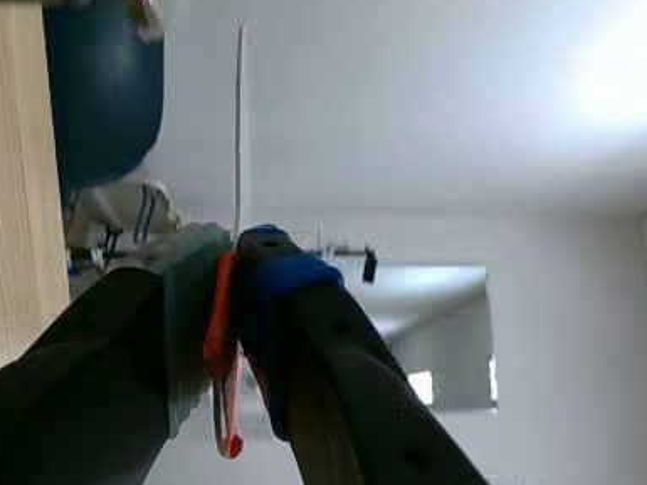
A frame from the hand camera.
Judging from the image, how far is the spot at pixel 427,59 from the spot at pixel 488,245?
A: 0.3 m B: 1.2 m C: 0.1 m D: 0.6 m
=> B
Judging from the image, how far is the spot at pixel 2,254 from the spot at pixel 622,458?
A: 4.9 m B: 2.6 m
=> B
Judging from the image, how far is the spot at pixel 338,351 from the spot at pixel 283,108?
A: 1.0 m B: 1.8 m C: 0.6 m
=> B
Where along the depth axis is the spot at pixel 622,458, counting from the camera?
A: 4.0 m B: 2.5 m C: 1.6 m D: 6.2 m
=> B
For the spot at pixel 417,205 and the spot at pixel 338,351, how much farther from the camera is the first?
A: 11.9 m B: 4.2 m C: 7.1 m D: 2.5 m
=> D
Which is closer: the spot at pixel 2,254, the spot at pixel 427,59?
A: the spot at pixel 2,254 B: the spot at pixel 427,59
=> A
